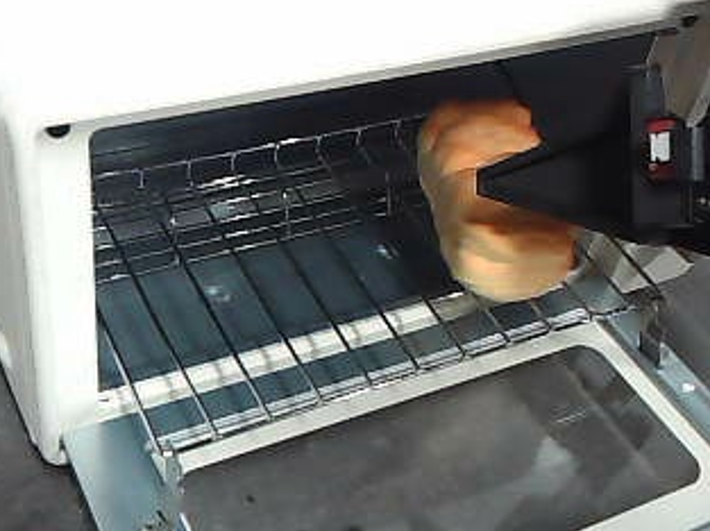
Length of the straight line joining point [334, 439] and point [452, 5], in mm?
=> About 211 millimetres.
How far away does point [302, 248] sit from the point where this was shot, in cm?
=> About 54.3 centimetres.
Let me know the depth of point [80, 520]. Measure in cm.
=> About 43.2 centimetres.
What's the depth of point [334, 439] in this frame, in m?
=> About 0.487 metres.
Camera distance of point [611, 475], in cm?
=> About 50.0 centimetres.
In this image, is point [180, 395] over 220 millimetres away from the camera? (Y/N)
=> Y.
